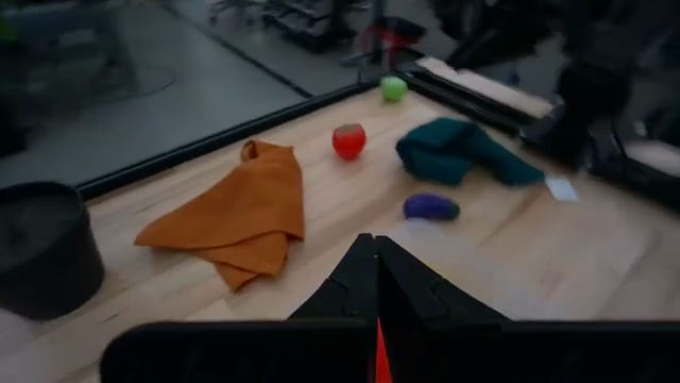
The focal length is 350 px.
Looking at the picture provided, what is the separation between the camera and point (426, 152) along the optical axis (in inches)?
20.11

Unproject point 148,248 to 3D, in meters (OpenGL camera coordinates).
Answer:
(-0.234, -0.064, -0.412)

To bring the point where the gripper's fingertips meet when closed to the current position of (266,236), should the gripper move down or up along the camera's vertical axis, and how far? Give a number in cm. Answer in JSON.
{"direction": "down", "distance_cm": 2.9}

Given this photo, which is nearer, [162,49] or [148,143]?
[148,143]

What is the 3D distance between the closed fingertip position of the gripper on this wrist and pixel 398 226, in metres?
0.348

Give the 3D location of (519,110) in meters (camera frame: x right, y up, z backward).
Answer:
(0.339, 0.163, -0.655)

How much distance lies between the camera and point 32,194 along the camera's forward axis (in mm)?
345

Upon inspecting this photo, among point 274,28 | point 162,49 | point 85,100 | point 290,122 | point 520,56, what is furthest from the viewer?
point 274,28

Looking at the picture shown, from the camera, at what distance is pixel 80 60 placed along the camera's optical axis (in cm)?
283.7

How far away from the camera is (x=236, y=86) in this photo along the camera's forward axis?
2721 millimetres

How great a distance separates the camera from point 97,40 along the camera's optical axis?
9.186 ft

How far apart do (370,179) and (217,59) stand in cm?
310.9

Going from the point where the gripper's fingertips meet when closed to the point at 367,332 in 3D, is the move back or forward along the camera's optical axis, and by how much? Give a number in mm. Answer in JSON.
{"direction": "back", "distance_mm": 73}

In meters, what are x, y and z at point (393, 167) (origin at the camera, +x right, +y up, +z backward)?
(0.081, 0.043, -0.544)

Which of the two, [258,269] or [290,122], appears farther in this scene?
[290,122]

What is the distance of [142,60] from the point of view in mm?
3057

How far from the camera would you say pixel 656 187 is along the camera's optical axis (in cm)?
49.0

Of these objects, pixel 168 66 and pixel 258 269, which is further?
pixel 168 66

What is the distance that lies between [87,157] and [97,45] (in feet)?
4.688

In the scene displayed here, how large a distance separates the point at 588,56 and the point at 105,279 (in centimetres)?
68.2

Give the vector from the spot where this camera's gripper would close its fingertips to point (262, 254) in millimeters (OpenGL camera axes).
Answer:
(-99, -48, -279)

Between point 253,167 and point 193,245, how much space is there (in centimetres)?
12.1

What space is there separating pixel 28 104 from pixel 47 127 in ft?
1.254

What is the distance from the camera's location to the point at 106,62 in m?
2.917

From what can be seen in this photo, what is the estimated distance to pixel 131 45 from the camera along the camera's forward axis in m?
3.282

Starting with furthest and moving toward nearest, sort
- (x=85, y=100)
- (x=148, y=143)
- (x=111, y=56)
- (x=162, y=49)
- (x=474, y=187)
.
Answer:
(x=162, y=49), (x=111, y=56), (x=85, y=100), (x=148, y=143), (x=474, y=187)

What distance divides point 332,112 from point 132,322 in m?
0.473
